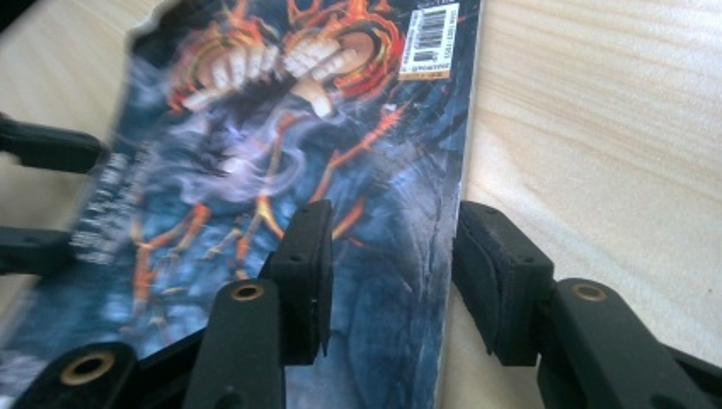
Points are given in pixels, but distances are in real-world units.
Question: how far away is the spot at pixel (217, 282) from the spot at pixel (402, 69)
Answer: 4.3 inches

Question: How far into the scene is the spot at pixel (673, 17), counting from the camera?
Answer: 5.0 inches

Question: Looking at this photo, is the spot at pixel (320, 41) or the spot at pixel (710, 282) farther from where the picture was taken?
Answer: The spot at pixel (320, 41)

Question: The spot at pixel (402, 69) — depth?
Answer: 5.8 inches

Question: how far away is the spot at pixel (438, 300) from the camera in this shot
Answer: 4.2 inches

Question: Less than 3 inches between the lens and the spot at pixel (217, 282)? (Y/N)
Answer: N

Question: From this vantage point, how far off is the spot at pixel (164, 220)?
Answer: 6.3 inches

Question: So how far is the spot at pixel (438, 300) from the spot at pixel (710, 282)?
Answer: 2.7 inches

